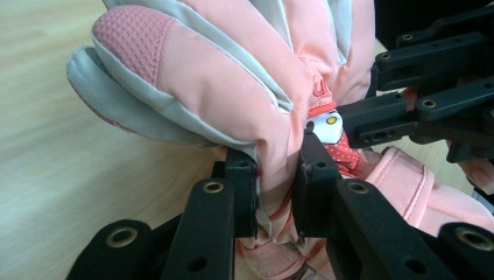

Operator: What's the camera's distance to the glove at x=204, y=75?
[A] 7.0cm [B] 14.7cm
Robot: A
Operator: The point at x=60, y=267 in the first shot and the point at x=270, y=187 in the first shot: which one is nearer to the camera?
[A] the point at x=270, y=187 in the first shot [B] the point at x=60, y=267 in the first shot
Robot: A
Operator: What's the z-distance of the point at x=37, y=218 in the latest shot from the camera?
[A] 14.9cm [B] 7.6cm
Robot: A
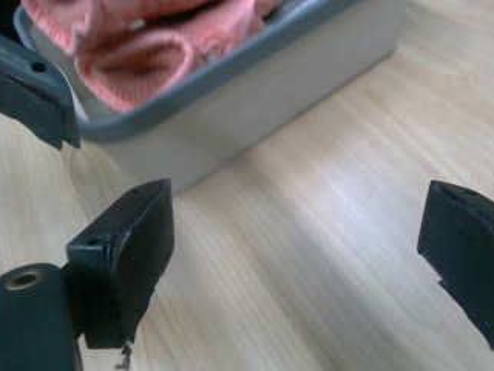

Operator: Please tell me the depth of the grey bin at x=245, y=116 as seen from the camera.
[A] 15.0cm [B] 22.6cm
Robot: B
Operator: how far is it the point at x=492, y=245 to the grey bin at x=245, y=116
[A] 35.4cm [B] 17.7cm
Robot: B
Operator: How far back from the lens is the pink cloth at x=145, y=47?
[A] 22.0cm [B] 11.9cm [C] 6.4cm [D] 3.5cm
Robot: A
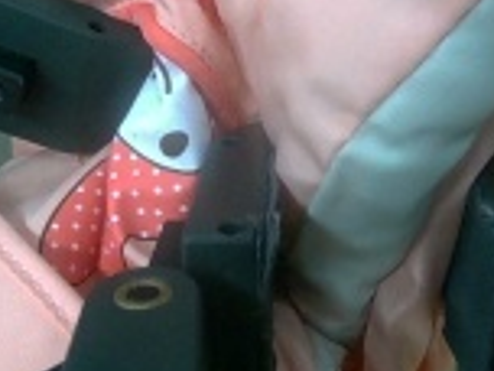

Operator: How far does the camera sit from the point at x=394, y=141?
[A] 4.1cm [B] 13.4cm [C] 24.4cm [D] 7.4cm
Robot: D
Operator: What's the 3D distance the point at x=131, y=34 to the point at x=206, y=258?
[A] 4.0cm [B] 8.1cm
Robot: A
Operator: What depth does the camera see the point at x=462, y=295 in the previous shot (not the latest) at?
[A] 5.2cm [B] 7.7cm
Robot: B
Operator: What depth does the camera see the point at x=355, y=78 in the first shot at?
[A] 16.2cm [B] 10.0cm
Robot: B
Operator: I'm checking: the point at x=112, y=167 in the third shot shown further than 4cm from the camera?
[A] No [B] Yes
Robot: B
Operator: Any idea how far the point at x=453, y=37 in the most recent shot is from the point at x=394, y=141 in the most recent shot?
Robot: 1.3cm
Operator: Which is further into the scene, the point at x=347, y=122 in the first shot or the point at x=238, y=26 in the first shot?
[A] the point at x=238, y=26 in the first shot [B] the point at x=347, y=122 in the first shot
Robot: B
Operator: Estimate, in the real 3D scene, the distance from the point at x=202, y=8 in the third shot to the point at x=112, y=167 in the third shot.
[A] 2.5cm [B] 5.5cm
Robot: A
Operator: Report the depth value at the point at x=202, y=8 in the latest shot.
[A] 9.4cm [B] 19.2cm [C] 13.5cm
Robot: A
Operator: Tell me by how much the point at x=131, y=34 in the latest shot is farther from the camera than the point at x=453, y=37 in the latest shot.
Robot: 2.9cm
